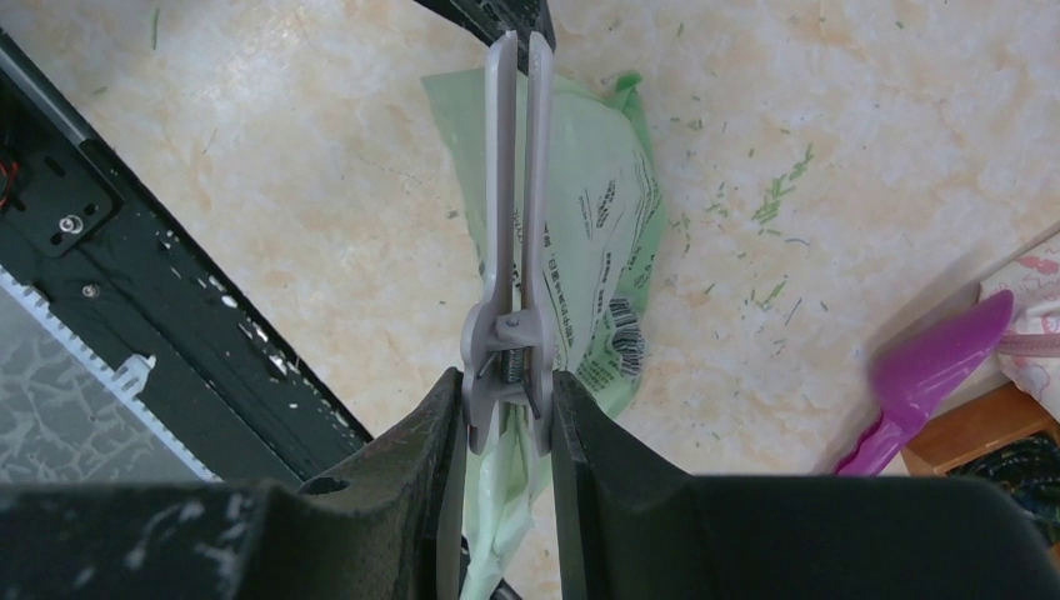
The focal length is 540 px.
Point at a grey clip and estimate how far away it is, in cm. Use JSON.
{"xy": [505, 344], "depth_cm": 14.2}
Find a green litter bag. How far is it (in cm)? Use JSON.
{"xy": [609, 365], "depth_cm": 39.5}
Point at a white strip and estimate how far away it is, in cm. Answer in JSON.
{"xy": [123, 381], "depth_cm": 42.0}
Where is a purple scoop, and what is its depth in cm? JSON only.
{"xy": [918, 374], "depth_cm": 39.0}
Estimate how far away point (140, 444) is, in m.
0.433
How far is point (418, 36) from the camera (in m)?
0.370
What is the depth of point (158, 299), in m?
0.408
